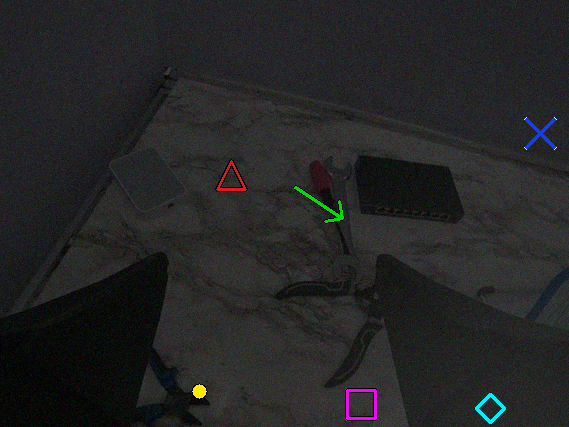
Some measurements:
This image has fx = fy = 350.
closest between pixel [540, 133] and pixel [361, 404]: pixel [361, 404]
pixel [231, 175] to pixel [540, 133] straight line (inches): 22.9
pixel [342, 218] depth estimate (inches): 19.9
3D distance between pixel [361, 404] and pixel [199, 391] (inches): 6.8
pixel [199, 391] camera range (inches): 14.1
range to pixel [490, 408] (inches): 2.7
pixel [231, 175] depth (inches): 20.8
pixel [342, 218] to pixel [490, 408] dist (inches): 17.3
